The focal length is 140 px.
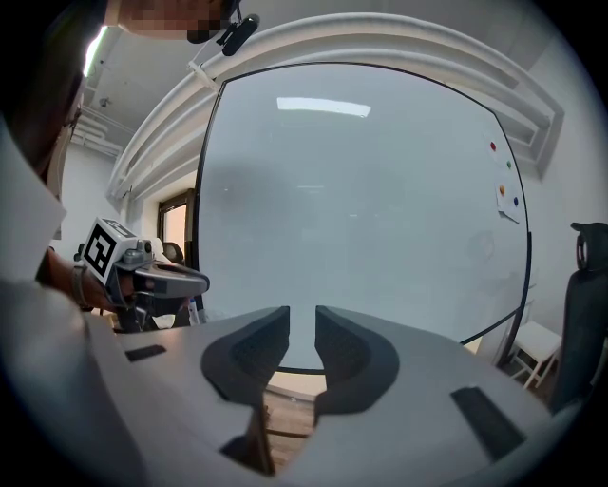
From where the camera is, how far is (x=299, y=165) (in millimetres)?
285

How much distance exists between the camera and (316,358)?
0.902 feet

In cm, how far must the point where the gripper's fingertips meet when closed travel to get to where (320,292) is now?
18.5

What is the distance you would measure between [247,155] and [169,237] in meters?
2.191

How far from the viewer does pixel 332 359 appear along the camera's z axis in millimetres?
84

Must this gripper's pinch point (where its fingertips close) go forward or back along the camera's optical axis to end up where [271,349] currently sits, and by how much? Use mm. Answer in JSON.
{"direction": "back", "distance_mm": 27}

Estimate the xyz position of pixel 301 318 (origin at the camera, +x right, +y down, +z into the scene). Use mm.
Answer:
(-2, 168, 280)

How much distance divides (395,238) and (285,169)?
269 millimetres

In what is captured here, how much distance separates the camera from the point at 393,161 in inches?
10.32

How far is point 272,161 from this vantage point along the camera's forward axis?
0.291m

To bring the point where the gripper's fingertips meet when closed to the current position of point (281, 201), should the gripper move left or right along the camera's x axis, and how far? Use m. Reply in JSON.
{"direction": "left", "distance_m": 0.036}

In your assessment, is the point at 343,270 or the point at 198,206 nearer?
the point at 343,270

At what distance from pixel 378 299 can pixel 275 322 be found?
25.8cm

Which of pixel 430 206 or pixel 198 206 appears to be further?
pixel 198 206

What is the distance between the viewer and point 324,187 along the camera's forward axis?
279 mm

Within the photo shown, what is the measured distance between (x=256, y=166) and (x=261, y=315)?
1.000 feet

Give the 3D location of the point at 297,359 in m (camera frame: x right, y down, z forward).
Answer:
(-0.011, 0.283, 0.279)

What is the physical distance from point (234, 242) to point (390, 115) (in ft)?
1.605

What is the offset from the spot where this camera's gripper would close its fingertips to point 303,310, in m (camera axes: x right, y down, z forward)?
(0.009, 0.097, 0.174)

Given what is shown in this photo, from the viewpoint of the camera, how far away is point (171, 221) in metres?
1.604

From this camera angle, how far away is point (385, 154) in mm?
264

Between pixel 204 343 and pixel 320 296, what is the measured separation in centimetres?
25.4

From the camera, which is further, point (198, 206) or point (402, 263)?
point (198, 206)

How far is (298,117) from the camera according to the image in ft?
0.938

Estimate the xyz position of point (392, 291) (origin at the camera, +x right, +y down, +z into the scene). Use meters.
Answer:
(0.187, 0.110, 0.261)
